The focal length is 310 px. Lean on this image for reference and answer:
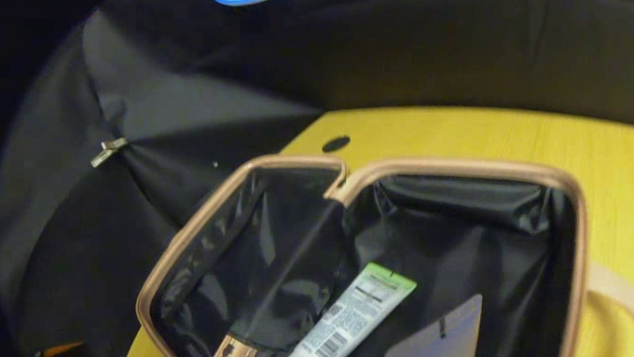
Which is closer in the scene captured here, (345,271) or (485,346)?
(485,346)

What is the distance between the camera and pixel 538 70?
0.959 ft

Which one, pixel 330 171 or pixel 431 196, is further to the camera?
pixel 330 171

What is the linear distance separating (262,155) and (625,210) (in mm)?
668

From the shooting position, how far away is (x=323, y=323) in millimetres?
226

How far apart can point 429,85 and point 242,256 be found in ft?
1.24

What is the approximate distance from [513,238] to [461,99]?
28.4 centimetres

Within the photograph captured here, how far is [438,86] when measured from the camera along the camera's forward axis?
418mm

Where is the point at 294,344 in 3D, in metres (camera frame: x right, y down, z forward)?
(-0.030, 0.152, 0.219)

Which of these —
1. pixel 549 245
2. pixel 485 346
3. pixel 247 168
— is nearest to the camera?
pixel 485 346

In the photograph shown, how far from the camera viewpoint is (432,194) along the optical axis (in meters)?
0.28

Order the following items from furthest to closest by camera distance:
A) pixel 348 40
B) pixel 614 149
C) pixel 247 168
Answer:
pixel 247 168
pixel 348 40
pixel 614 149

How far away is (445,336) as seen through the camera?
77 millimetres

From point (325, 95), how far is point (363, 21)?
0.673ft

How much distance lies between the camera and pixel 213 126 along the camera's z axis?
1.953 feet

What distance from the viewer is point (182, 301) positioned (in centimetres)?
33.0

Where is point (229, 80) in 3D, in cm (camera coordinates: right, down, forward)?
(-19.0, -22.5, 55.8)

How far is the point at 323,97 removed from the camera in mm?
563

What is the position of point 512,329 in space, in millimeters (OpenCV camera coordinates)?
(139, 126, 159)

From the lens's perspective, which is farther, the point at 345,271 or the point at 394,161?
the point at 394,161

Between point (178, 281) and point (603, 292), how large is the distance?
1.501 ft

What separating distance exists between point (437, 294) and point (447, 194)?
11.1 centimetres

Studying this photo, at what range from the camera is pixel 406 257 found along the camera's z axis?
0.896 feet
